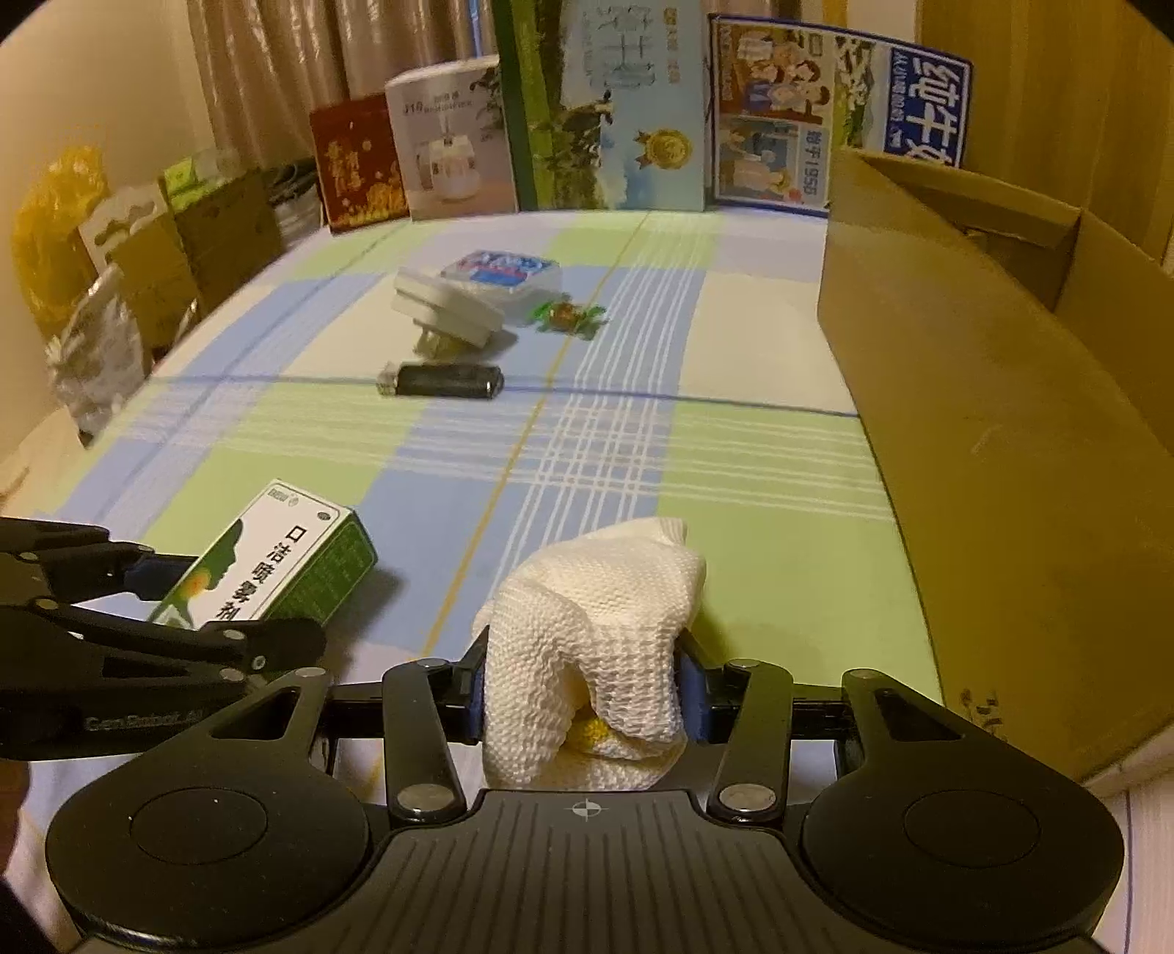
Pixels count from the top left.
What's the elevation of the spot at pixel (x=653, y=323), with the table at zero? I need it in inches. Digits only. 0.0
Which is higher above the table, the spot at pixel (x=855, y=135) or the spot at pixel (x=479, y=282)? spot at pixel (x=855, y=135)
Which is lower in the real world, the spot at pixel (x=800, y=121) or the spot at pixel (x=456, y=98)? spot at pixel (x=800, y=121)
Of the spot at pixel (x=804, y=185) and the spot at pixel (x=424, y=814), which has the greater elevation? spot at pixel (x=424, y=814)
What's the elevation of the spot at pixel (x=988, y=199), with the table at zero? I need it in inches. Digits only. 4.6
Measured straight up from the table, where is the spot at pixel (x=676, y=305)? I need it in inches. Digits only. 0.0
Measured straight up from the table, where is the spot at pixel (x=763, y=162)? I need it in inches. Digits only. 2.2
